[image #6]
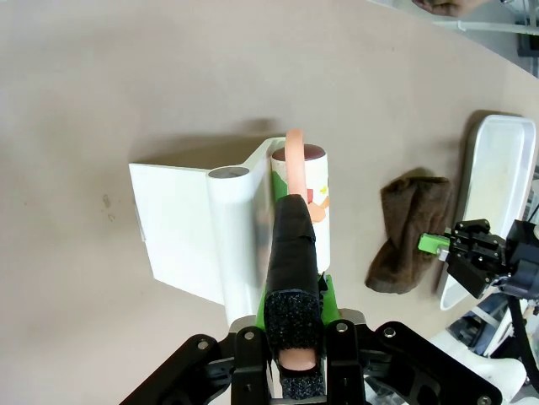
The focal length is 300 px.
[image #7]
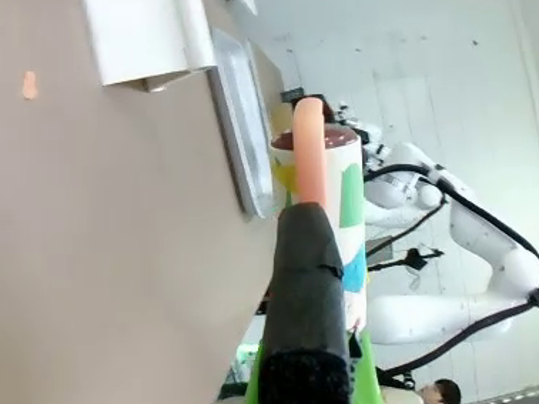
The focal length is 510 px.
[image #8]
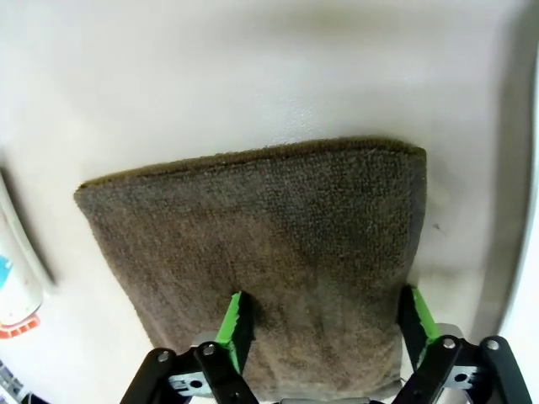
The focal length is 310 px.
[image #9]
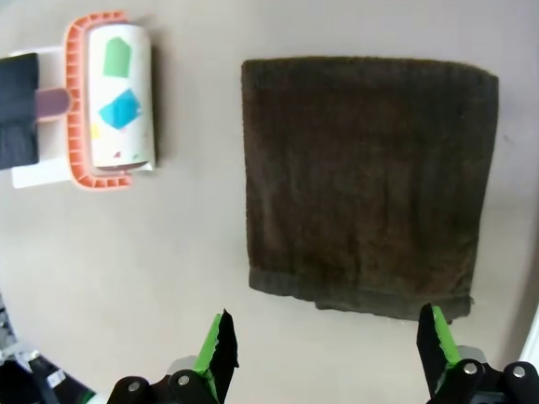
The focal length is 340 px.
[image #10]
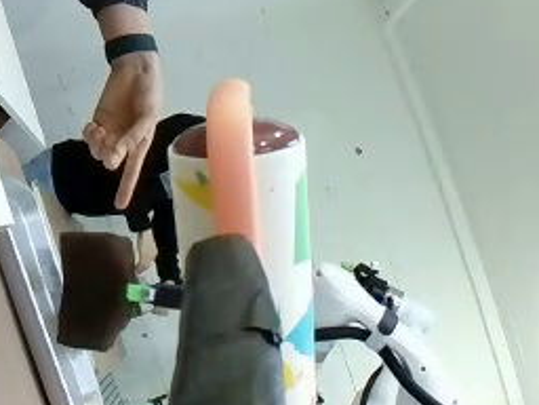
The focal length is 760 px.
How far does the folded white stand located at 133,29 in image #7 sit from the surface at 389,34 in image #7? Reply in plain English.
Somewhere around 3.978 m.
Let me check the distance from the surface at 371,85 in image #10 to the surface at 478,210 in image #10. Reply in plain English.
Just about 0.999 m.
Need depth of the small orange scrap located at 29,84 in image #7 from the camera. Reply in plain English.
That's 0.323 m.
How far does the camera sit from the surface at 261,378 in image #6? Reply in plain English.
The camera is 0.084 m from the surface at 261,378 in image #6.
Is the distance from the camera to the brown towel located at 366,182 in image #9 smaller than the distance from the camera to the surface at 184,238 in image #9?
yes
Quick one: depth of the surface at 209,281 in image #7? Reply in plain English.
About 0.645 m.
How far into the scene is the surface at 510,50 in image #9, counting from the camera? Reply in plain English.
Roughly 0.153 m.
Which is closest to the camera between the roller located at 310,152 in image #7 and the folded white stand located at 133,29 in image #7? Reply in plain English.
The roller is closer to the camera.
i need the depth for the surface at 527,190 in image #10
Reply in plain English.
The surface at 527,190 in image #10 sits about 3.423 m away.
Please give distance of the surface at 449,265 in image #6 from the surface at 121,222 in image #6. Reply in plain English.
Roughly 0.336 m in a straight line.
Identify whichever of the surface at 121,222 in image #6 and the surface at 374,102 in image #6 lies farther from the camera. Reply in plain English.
The surface at 374,102 in image #6 sits farther back.
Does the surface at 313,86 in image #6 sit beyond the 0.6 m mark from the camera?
no
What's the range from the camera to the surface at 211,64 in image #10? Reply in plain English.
Somewhere near 4.383 m.
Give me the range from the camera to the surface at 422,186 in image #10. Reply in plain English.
The surface at 422,186 in image #10 sits about 4.376 m away.
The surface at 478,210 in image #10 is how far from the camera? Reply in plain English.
That's 4.000 m.
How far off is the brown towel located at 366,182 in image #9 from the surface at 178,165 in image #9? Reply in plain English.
Looks like 0.144 m.
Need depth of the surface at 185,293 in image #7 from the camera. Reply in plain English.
It's 0.540 m away.
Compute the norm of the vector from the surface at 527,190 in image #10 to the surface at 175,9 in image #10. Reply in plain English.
Close to 2.074 m.
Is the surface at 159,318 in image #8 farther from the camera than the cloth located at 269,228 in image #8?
yes
